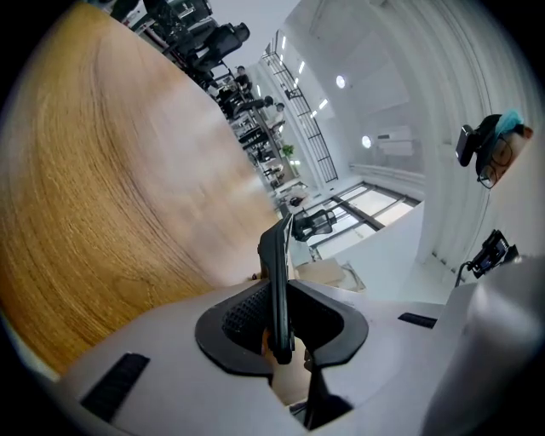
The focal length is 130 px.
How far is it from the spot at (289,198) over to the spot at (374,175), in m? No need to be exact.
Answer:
About 4.01 m
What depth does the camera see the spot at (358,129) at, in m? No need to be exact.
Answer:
About 4.53 m
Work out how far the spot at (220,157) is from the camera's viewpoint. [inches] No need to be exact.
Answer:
About 14 in
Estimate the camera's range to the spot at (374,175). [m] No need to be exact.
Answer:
About 4.78 m
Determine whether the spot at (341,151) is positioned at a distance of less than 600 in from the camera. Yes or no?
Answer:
Yes
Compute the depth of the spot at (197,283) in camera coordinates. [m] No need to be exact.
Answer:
About 0.12 m
